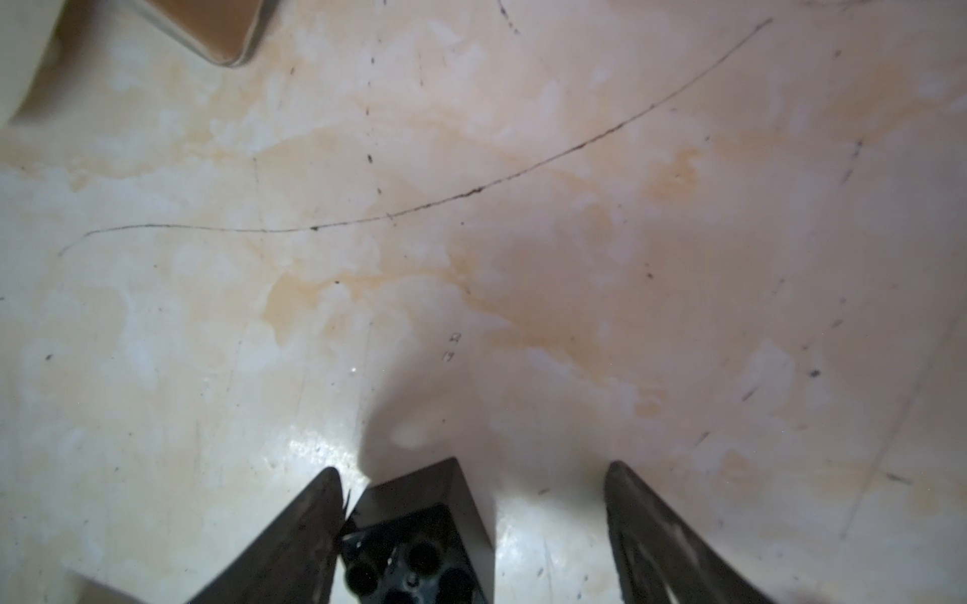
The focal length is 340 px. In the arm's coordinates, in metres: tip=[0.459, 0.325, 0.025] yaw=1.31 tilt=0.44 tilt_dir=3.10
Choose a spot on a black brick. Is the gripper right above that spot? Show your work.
Black brick: pixel (418, 539)
Where the gripper would land: (474, 483)
Gap right in the picture ≈ -0.012 m
Gap up in the picture ≈ -0.003 m
Picture right, in the arm's axes = (cos(yaw), sin(yaw)) = (cos(1.31), sin(1.31)) = (0.258, 0.966)
Picture up, in the arm's axes = (-sin(yaw), cos(yaw)) = (-0.966, 0.258)
Move = gap right * picture right + gap up * picture up = -0.012 * (0.258, 0.966) + (-0.003) * (-0.966, 0.258) = (0.000, -0.012) m
Target = tip + move = (0.459, 0.325) + (0.000, -0.012) = (0.459, 0.313) m
Distance to move = sqrt(0.000^2 + (-0.012)^2) = 0.012 m
Lined up (within 0.02 m)? 0.012 < 0.02, so yes
